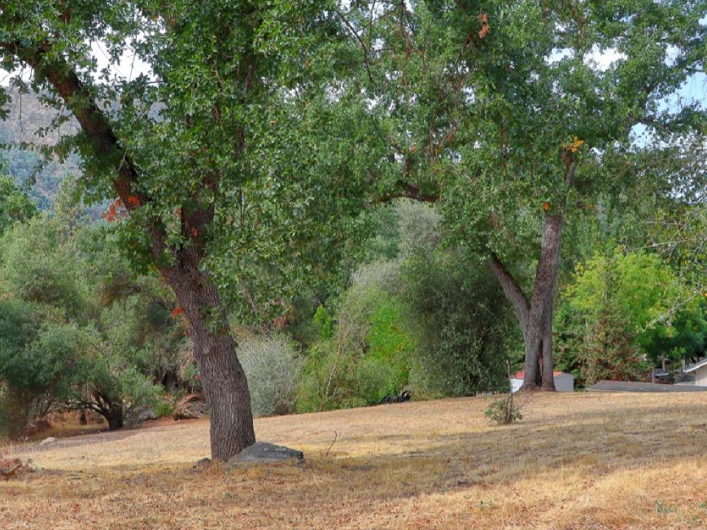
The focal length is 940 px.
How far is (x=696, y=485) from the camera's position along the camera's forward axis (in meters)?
8.14

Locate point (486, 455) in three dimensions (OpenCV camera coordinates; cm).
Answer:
(161, 231, 1138)

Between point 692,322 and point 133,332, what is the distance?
90.1ft

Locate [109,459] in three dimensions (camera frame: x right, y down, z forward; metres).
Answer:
(-3.61, 2.88, 14.03)

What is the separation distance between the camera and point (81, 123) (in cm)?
1006

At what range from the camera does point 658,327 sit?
4113 centimetres

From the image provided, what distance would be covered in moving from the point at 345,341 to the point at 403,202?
4155mm

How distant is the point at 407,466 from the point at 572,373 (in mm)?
27287

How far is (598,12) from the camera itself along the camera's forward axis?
14.0m

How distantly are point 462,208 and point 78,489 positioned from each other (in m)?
10.2

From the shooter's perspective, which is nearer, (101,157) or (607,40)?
(101,157)

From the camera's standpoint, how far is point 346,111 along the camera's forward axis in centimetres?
1547

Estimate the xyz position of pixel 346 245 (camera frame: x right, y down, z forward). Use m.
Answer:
(-0.08, -0.24, 11.72)

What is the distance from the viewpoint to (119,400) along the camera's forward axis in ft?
94.7

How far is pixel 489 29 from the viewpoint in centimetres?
927

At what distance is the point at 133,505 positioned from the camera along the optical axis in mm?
8794

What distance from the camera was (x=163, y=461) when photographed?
12689 millimetres

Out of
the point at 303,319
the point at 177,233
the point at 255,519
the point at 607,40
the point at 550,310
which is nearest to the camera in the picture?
the point at 255,519

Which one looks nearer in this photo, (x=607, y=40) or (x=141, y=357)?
(x=607, y=40)

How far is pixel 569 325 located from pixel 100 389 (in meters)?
19.5

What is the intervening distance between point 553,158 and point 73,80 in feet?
16.9

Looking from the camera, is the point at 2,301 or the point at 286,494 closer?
the point at 286,494

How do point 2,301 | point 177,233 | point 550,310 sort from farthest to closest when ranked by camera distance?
1. point 2,301
2. point 550,310
3. point 177,233
